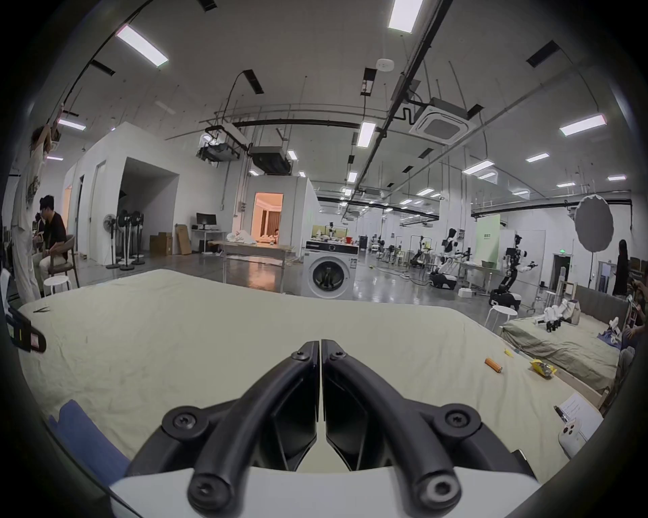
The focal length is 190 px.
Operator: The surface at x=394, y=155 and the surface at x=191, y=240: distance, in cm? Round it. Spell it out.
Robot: nine hundred sixteen centimetres
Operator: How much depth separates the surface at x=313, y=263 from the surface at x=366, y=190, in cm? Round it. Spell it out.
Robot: five hundred sixty-five centimetres
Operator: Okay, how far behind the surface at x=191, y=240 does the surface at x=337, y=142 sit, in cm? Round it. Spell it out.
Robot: two hundred thirty-one centimetres
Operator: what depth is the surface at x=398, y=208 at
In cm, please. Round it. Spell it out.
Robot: seven hundred fifty-six centimetres
